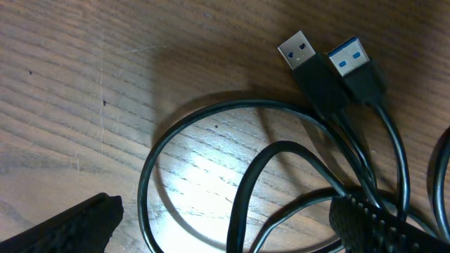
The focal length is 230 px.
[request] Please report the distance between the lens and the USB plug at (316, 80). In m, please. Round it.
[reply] 0.10 metres
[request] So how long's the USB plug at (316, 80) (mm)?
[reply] 41 millimetres
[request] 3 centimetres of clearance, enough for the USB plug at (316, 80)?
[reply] yes
